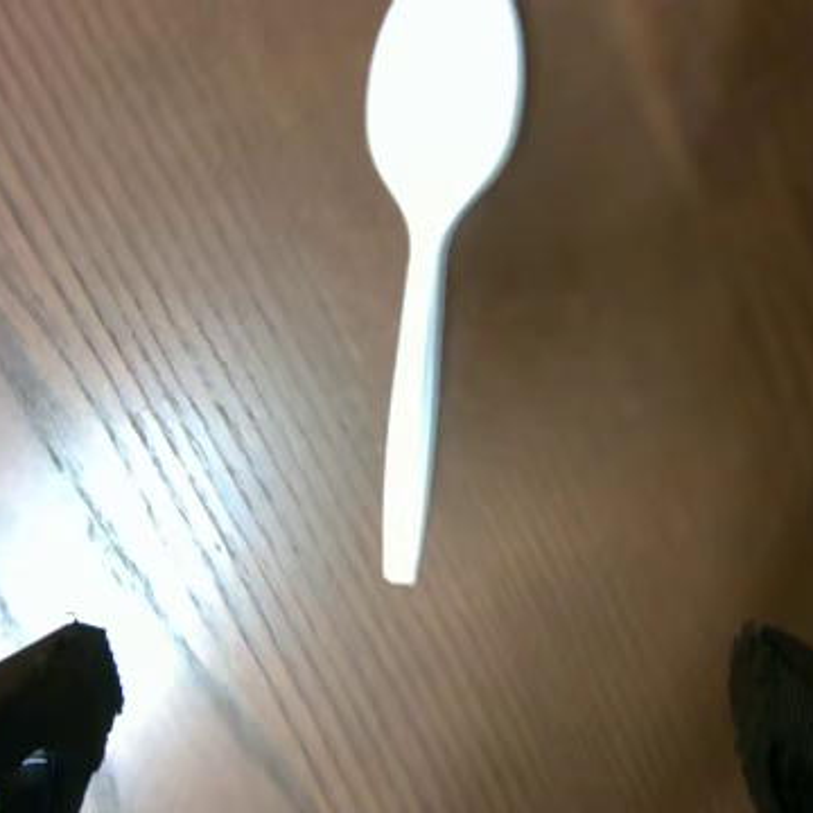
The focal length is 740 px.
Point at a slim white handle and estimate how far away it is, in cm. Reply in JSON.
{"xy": [421, 319], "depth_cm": 20.5}
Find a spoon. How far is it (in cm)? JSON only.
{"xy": [446, 71], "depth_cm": 19.4}
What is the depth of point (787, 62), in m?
0.198
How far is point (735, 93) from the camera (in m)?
0.199
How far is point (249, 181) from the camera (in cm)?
19.9
